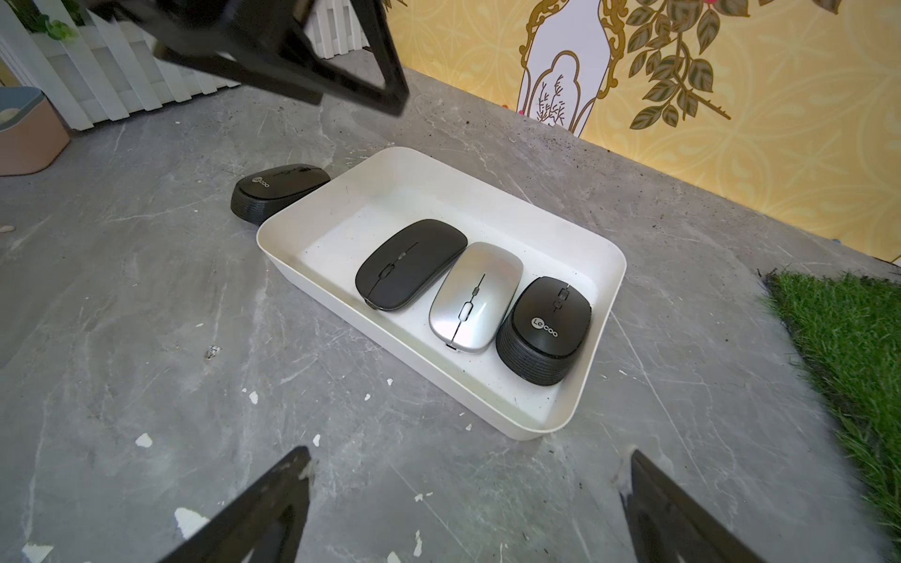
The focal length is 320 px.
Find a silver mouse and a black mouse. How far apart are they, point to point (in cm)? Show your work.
Silver mouse: at (473, 298), depth ≈ 26.0 cm
Black mouse: at (414, 256), depth ≈ 28.5 cm
Gap across the image ≈ 6.2 cm
Depth gap = 28.5 - 26.0 = 2.5 cm
Straight-line distance = √(gap across the image² + depth gap²) = √(6.2² + 2.5²) = 6.7 cm
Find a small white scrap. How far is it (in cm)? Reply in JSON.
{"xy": [189, 521], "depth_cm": 17.2}
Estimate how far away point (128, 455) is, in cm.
18.7
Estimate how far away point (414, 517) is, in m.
0.18
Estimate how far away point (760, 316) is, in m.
0.31
